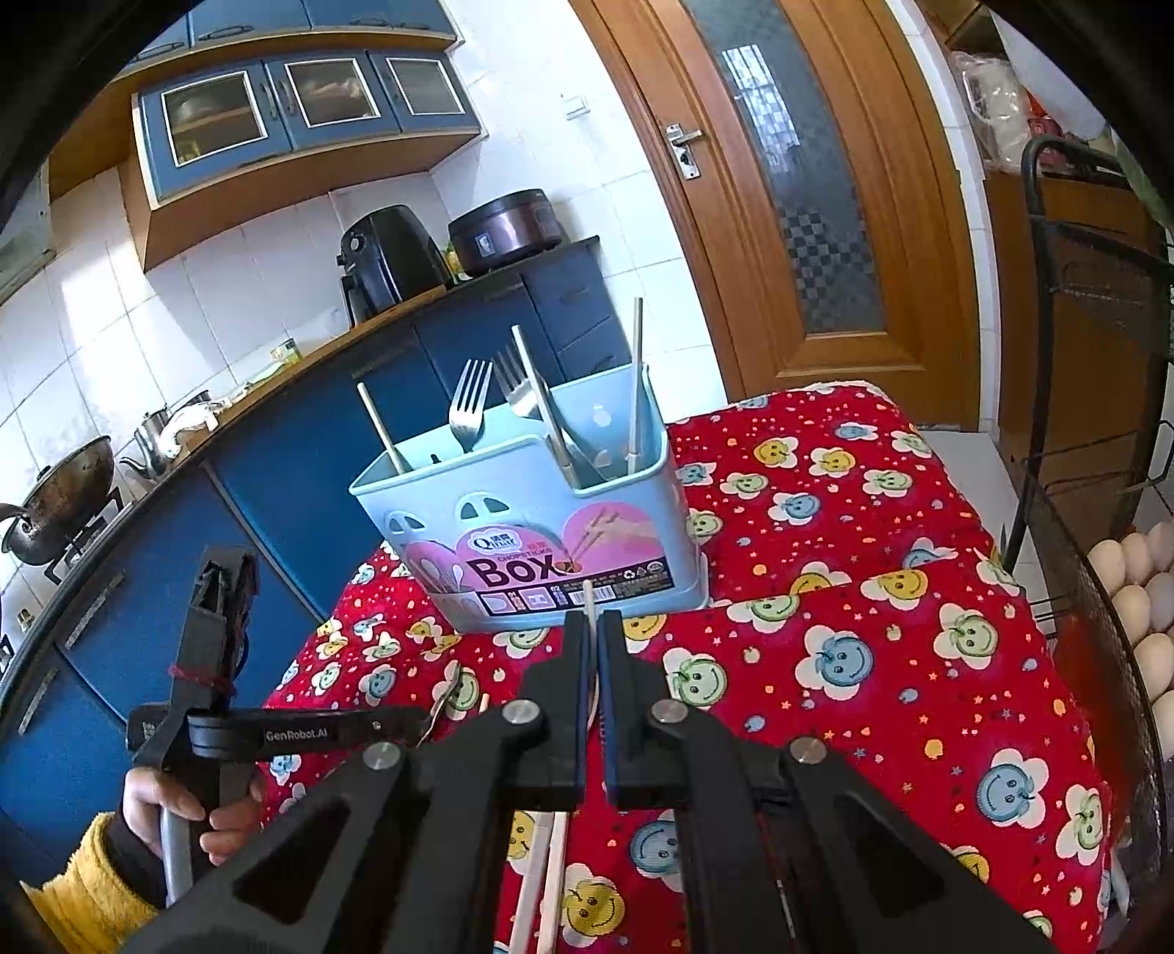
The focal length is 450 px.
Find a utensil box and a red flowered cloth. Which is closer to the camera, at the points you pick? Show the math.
Utensil box: pixel (491, 528), depth ≈ 23.6 cm
Red flowered cloth: pixel (862, 621), depth ≈ 19.1 cm
Compare the depths: 19.1 < 23.6
Answer: red flowered cloth
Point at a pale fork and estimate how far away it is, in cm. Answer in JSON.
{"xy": [467, 412], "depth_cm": 27.6}
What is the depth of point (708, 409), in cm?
149.9
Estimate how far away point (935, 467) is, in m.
0.262
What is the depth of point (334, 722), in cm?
16.9
